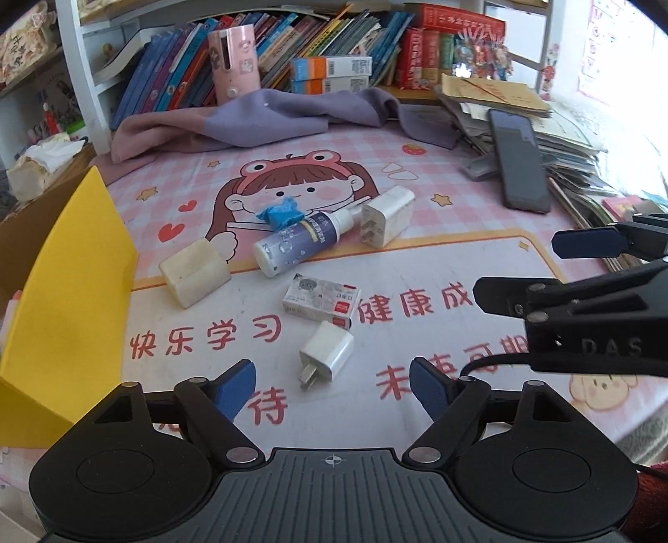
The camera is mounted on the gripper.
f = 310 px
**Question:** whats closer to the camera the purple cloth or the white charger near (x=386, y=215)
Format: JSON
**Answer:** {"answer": "white charger"}

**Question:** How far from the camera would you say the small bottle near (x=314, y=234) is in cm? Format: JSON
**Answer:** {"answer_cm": 26.6}

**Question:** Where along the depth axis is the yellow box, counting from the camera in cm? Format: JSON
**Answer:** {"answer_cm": 16.3}

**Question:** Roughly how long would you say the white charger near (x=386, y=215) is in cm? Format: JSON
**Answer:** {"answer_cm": 6.6}

